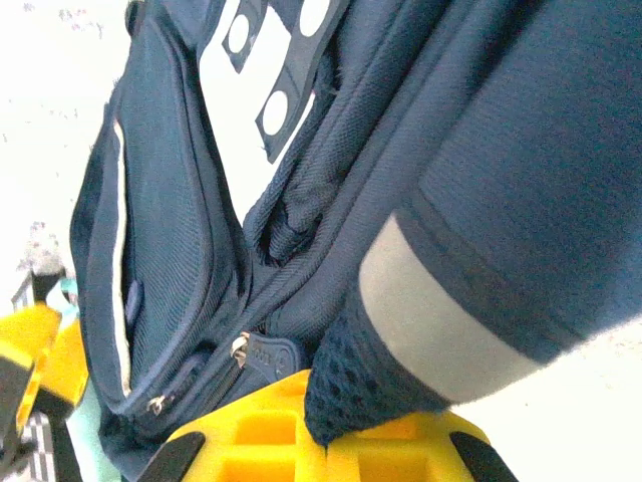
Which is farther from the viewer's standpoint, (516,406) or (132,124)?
(132,124)

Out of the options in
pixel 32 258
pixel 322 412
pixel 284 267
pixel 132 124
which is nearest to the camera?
pixel 322 412

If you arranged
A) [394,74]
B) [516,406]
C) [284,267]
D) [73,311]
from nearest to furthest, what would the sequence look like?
[394,74]
[284,267]
[516,406]
[73,311]

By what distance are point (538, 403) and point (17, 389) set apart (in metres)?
0.246

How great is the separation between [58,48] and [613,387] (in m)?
0.548

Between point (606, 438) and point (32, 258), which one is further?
point (32, 258)

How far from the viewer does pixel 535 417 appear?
0.158 meters

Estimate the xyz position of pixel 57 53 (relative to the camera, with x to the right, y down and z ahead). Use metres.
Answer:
(-0.289, -0.205, 0.424)

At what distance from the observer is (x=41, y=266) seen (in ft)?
2.308

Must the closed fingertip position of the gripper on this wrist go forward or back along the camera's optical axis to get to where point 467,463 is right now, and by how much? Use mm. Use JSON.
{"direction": "back", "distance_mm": 38}

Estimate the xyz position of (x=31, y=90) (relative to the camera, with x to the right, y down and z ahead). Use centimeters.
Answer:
(-33.4, -17.3, 44.5)

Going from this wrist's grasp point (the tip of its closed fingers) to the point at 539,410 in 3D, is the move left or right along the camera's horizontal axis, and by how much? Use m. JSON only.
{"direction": "right", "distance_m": 0.087}

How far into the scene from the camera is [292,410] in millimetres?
72

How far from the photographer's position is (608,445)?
142 mm

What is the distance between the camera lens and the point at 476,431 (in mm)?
63

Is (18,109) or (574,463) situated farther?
(18,109)

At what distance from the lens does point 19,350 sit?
201mm

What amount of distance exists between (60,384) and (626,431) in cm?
35.2

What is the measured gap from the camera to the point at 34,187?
0.555m

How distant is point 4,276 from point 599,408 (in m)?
0.857

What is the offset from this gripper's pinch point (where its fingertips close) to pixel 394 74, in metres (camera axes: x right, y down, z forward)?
(0.017, -0.076, 0.003)

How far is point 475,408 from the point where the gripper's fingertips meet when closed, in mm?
112

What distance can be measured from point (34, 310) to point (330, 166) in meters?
0.210

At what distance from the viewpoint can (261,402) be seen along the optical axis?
7.5 centimetres

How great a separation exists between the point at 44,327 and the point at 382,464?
23.1 cm

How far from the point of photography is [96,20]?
414 millimetres

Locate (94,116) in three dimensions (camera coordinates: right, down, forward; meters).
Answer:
(-0.296, -0.162, 0.505)
